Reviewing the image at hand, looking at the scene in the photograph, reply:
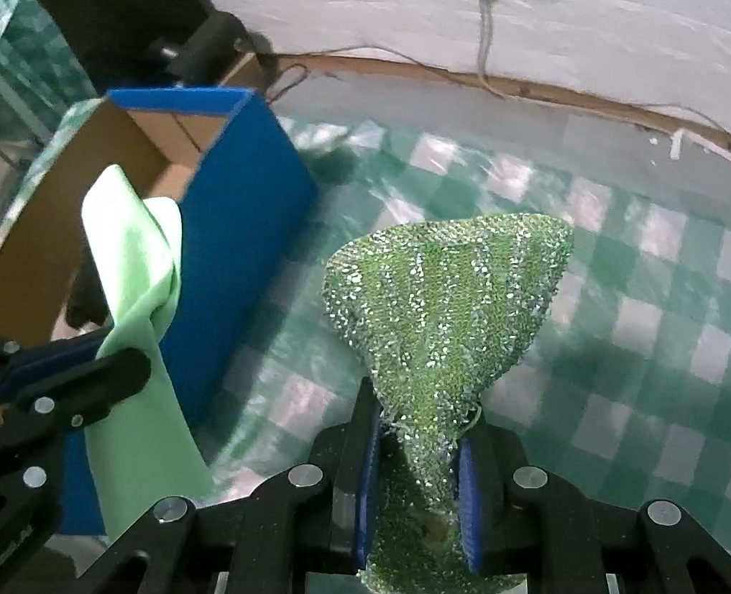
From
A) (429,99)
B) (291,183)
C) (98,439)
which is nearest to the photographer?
(98,439)

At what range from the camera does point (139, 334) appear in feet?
0.474

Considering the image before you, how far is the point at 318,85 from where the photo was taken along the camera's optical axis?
974 millimetres

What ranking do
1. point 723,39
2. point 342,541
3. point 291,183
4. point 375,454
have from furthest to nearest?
1. point 723,39
2. point 291,183
3. point 375,454
4. point 342,541

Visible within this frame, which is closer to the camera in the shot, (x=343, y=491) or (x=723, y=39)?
(x=343, y=491)

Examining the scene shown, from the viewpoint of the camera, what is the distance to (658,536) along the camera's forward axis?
54mm

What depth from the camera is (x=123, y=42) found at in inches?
30.45

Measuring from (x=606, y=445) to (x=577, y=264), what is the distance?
0.119 meters

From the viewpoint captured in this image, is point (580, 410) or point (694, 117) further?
point (694, 117)

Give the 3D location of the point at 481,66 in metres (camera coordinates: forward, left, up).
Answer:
(0.795, -0.227, 0.469)

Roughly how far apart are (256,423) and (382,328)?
0.189 meters

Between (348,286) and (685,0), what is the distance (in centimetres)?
73.8

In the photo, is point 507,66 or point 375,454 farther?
point 507,66

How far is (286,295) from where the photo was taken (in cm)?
30.5

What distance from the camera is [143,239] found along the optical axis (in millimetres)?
154

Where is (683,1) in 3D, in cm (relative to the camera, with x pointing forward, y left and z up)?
(43.8, -47.8, 46.1)

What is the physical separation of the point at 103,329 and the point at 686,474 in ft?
1.035

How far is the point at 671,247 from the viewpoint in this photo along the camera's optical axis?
0.243 meters

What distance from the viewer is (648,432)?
222 mm

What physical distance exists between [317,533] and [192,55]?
1.044 m

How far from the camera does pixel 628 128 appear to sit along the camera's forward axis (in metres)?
0.703

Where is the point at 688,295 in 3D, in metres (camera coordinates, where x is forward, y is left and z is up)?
(0.234, -0.210, -0.001)

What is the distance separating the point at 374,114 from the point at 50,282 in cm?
72.9
